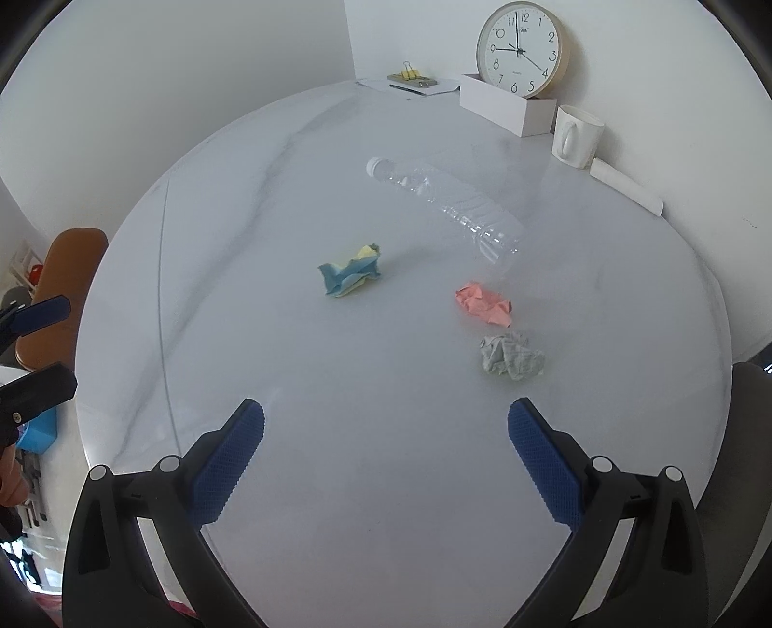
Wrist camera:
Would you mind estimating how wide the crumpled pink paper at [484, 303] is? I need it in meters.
About 0.029 m across.
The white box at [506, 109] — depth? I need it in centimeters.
44.2 cm from the camera.
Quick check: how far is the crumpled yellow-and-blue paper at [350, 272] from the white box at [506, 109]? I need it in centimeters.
48.0 cm
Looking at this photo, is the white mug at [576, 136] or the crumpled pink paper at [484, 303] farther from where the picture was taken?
The white mug.
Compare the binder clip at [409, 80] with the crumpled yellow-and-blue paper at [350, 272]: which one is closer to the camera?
The crumpled yellow-and-blue paper.
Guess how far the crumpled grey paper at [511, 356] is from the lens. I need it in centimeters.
About 22.5 cm from the camera.
